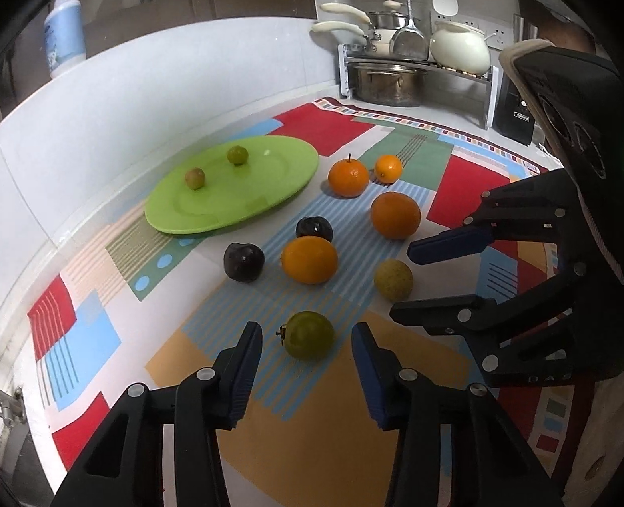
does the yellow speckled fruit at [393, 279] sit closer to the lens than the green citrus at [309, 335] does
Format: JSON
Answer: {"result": false}
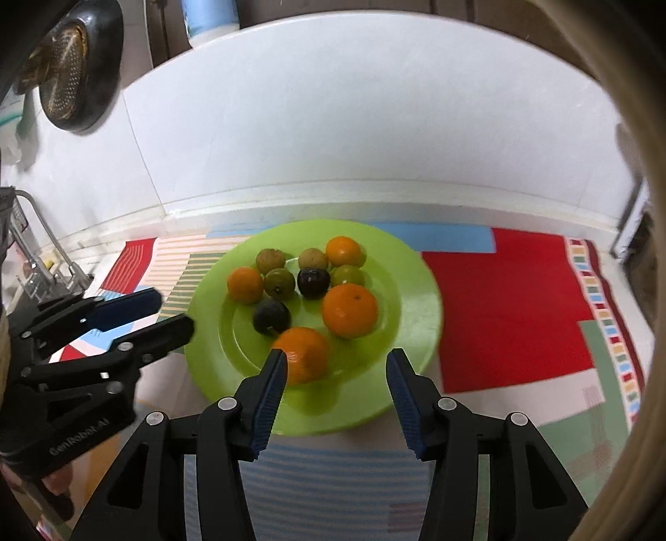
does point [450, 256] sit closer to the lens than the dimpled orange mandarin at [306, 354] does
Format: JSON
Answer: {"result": false}
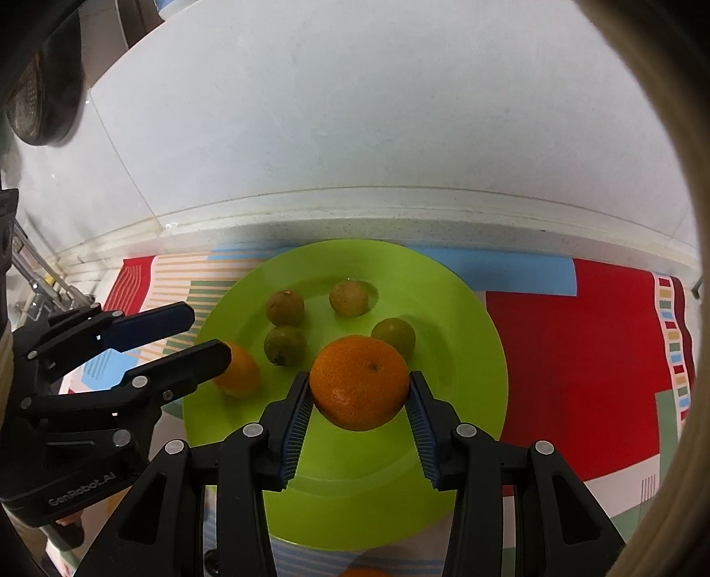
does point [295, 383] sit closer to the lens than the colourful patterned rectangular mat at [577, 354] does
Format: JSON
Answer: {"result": true}
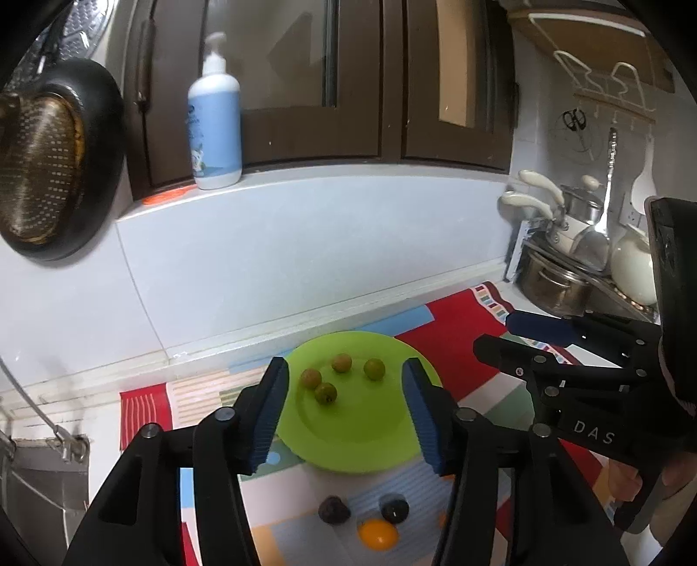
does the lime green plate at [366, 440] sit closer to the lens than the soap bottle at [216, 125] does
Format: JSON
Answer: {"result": false}
